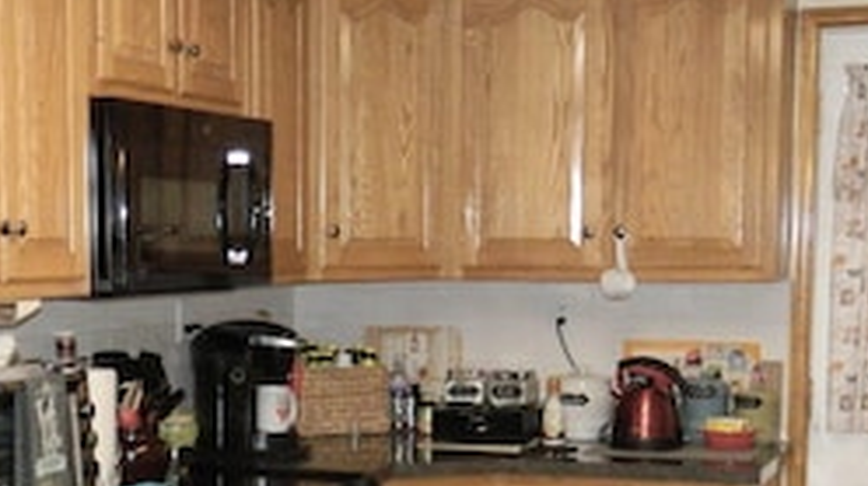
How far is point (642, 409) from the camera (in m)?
4.52
